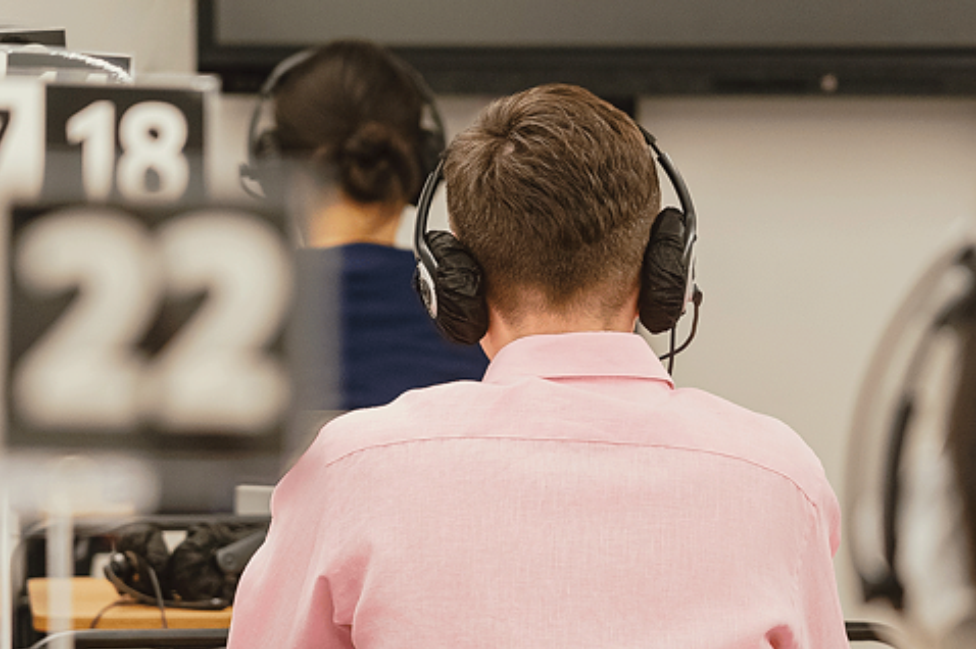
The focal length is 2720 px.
In three-dimensional space, how far apart are the headphone ear cup seen at (664, 274) and the headphone headband seen at (435, 184)?
Answer:
approx. 0.7 feet
Given the headphone headband seen at (435, 184) and the surface at (299, 550), return the one farther from the camera.
Answer:
the headphone headband seen at (435, 184)
Answer this for the image: the surface at (143, 231) closer to the camera than the surface at (591, 474)?
Answer:
yes
Less than 10 feet from the camera: is that where the headphone ear cup seen at (664, 274) is?
Answer:
yes
What's the range from the camera to the surface at (405, 598)?
Answer:
approx. 5.4 feet
how far is it the surface at (143, 231) to the surface at (405, 598)
Answer:
approx. 2.1 feet
Kindly provide the distance between the surface at (591, 474) and the surface at (299, 550).
Answer:
approx. 0.6 feet
